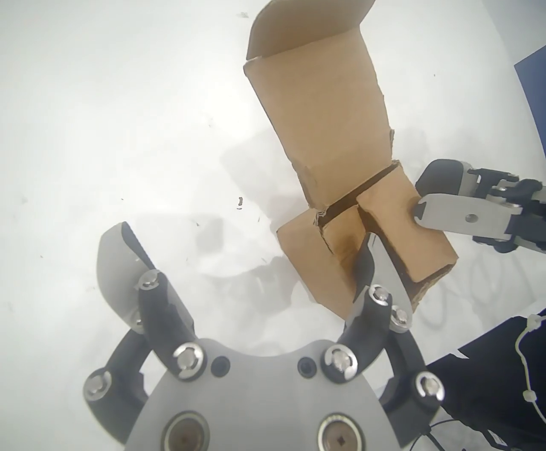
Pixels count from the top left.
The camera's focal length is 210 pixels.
Q1. Say which is more distant from the camera: the point at (388, 250) or the point at (226, 119).
A1. The point at (226, 119).

Q2. Taking the point at (378, 288) as the reference, how far behind it is the point at (243, 311) in depth (m)?
A2. About 0.096 metres.

Q3. What distance is the point at (215, 412) from the camera at (m)?
A3. About 0.047 metres.

